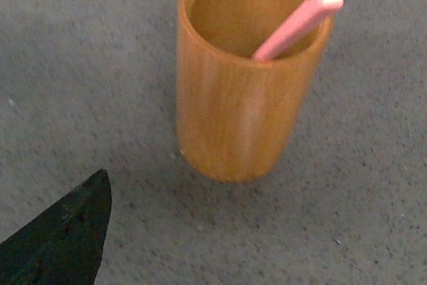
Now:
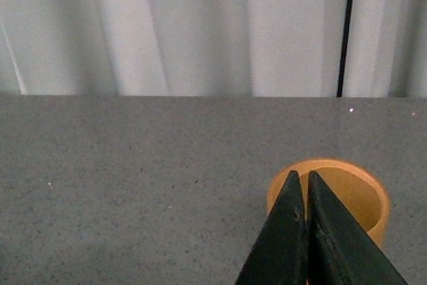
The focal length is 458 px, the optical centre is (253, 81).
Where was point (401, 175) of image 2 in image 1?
out of view
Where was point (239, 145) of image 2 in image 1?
out of view
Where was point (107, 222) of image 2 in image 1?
out of view
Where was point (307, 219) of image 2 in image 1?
on the gripper
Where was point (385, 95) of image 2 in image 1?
out of view
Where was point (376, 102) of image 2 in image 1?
out of view
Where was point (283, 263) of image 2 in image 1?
on the gripper
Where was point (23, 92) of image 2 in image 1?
out of view
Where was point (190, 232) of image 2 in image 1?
[143, 19]
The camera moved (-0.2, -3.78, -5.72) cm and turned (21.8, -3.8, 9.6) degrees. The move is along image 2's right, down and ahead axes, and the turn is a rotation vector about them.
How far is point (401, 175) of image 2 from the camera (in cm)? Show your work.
Match in image 1: out of view, so can't triangulate
Depth: about 50.8 cm
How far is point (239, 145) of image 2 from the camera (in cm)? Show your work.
Match in image 1: out of view, so can't triangulate
Depth: about 55.7 cm
